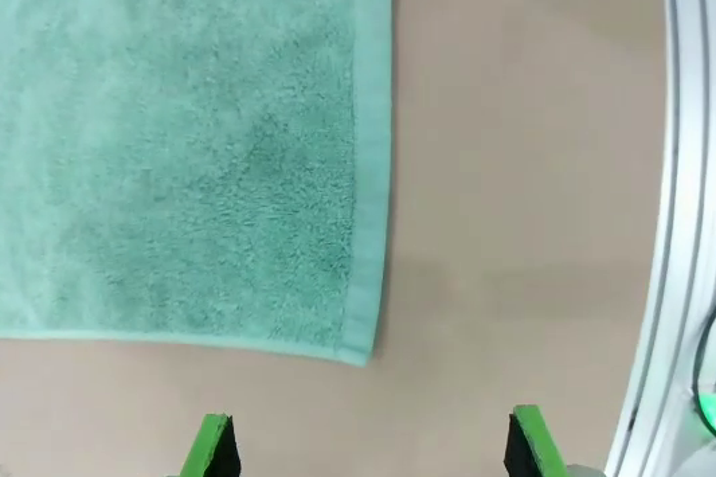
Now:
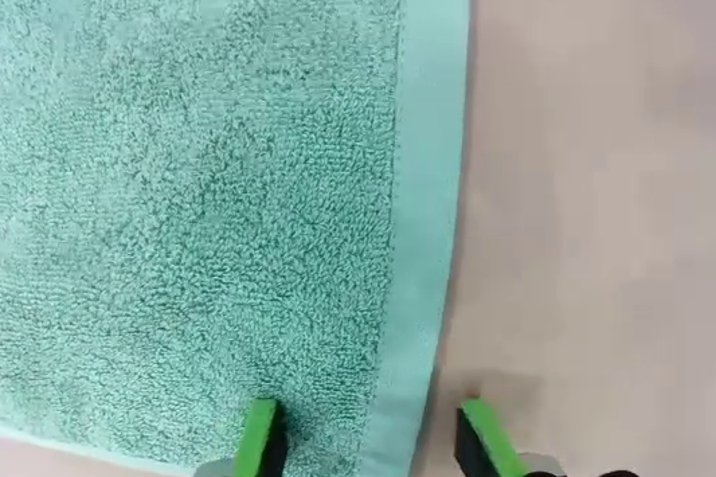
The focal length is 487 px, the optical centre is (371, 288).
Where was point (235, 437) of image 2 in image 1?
[267, 309]
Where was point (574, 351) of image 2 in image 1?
[472, 241]
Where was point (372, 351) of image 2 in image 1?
[347, 244]
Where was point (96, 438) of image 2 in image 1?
[173, 324]
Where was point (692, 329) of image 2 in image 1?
[558, 228]
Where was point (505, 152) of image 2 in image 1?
[415, 123]
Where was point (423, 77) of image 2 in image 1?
[366, 85]
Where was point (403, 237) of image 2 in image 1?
[361, 174]
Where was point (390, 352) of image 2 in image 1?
[358, 244]
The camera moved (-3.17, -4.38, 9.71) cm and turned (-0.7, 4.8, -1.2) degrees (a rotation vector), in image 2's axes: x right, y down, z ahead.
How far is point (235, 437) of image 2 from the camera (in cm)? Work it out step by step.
Same point in image 1: (267, 309)
Lens distortion: too large to triangulate
Estimated depth ≈ 15.6 cm
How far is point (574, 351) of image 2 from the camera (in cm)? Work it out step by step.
Same point in image 1: (472, 241)
Lens distortion: too large to triangulate
Estimated depth ≈ 13.9 cm
